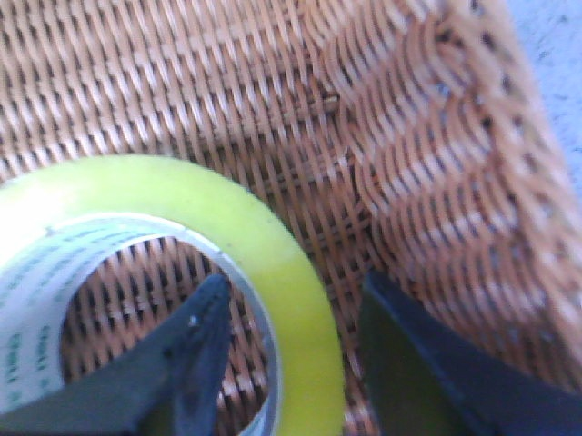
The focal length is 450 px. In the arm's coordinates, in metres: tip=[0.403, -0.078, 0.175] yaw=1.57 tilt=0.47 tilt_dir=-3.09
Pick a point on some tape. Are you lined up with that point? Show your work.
Tape: at (69, 213)
Spot straight below the gripper: (290, 327)
Gap right in the image ≈ -0.054 m
Gap up in the image ≈ 0.027 m
Image right, in the arm's axes = (cos(yaw), sin(yaw)) = (cos(1.57), sin(1.57)) = (0.001, 1.000)
Image up, in the arm's axes = (-sin(yaw), cos(yaw)) = (-1.000, 0.001)
Move = gap right × image right + gap up × image up = -0.054 × (0.001, 1.000) + 0.027 × (-1.000, 0.001) = (-0.027, -0.054) m
Goal = tip + move = (0.403, -0.078) + (-0.027, -0.054) = (0.376, -0.132) m
Length of the move = √((-0.027)² + (-0.054)²) = 0.060 m
Lined up (within 0.02 m)? 0.060 ≥ 0.02, so no
